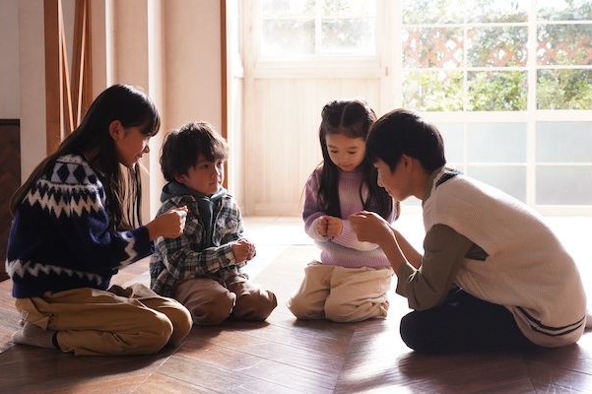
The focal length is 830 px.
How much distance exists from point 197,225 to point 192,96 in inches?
79.6

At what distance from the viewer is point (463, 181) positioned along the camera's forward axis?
1949 millimetres

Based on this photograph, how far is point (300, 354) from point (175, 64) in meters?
2.61

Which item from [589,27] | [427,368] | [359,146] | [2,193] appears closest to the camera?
[427,368]

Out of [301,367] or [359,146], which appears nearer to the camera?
[301,367]

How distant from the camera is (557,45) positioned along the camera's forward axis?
5.37m

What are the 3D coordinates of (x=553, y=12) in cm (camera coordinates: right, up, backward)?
(165, 119, -535)

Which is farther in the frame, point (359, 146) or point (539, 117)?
point (539, 117)

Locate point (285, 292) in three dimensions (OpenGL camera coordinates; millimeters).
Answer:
(-37, -326, -2852)

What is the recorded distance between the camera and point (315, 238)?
248 cm

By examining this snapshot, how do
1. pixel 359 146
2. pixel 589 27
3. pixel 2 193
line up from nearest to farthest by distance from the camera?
pixel 359 146 → pixel 2 193 → pixel 589 27

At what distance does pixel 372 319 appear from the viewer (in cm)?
243

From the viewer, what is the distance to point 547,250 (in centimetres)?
193

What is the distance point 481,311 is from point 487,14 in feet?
12.3

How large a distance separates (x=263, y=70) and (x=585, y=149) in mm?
2132

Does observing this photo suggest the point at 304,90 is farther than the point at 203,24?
Yes

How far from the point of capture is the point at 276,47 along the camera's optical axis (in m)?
5.48

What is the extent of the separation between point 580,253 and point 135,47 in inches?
88.5

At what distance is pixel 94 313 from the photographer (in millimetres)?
2049

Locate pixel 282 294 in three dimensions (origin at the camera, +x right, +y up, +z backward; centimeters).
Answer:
(-5, -33, -282)

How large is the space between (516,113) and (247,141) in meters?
1.75

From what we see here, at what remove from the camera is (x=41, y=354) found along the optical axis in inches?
80.5

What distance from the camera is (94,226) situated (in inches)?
79.6
